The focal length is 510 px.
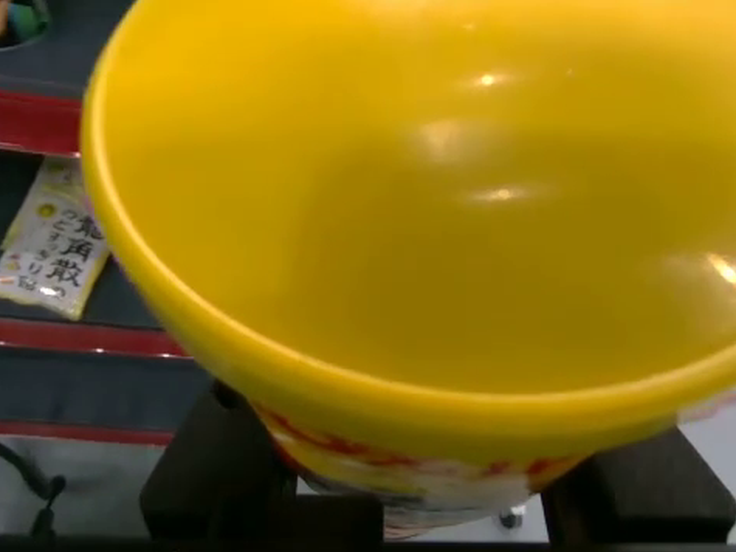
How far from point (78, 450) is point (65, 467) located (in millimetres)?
37

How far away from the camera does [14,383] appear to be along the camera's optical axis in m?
1.00

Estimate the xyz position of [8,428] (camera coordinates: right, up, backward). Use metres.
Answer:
(-0.693, -0.294, -0.980)

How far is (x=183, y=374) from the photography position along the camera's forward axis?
104.9 cm

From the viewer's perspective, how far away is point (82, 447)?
1.05 metres

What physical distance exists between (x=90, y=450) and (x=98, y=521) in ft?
0.46

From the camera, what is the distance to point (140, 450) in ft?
3.50

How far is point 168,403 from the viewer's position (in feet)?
3.38

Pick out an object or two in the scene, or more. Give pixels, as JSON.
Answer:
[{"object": "yellow-lidded can", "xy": [460, 199]}]

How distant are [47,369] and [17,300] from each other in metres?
0.42

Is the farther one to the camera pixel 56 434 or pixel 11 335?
pixel 56 434

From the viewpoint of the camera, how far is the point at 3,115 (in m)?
0.34

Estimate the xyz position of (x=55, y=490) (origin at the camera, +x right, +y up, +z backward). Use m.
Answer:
(-0.618, -0.424, -1.004)

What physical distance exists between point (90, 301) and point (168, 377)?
0.39 metres

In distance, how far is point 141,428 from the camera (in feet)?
3.30

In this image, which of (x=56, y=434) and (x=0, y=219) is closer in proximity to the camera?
(x=0, y=219)

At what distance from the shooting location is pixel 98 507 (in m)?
1.02
